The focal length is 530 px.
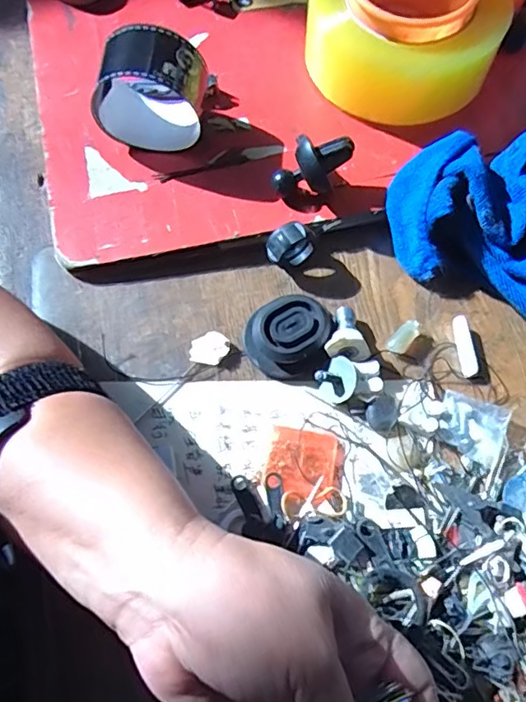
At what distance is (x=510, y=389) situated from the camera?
0.303 meters

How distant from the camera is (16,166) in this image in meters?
0.336

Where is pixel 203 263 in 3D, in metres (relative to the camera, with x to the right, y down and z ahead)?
(-0.035, -0.052, 0.314)

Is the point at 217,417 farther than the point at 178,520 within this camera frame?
Yes

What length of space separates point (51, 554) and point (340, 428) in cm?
15.3

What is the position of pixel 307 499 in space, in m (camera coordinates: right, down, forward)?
(0.023, 0.075, 0.276)

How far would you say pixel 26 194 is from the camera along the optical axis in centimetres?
33.0

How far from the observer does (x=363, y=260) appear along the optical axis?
12.77 inches

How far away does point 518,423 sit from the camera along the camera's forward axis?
296 millimetres

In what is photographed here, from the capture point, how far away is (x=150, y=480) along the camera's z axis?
8.18 inches

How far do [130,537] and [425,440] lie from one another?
16.7 centimetres

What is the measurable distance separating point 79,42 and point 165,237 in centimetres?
17.4

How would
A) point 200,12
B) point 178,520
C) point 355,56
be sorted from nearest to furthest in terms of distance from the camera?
point 178,520, point 355,56, point 200,12

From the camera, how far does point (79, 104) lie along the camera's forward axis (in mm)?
338

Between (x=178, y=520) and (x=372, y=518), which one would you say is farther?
(x=372, y=518)

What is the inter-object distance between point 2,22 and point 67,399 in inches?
12.48

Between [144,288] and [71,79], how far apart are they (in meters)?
0.161

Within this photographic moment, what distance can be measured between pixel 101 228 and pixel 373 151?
0.173 m

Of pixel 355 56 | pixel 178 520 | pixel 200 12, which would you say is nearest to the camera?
pixel 178 520

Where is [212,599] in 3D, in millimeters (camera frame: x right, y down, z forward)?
(-17, 83, 183)

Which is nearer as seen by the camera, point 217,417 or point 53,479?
point 53,479

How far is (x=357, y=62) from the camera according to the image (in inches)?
12.27

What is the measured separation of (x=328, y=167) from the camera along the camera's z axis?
1.001ft
